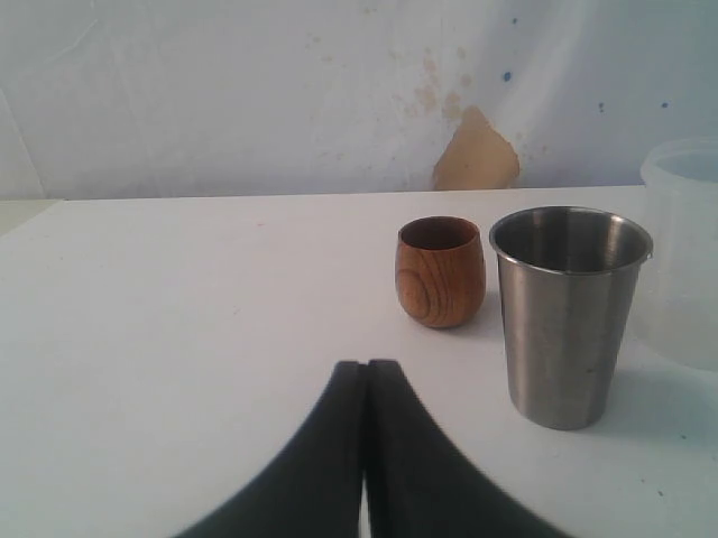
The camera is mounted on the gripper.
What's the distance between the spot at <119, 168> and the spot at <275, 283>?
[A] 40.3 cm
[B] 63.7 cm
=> A
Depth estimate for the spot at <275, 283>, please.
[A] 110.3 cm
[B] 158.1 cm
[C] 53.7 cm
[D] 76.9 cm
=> C
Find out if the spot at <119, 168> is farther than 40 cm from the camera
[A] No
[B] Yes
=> B
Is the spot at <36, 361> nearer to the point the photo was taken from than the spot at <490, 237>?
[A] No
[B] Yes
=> A
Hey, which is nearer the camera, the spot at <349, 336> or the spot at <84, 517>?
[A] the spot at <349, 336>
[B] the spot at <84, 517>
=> B
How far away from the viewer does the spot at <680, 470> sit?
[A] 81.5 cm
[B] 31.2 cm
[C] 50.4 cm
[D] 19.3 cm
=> B
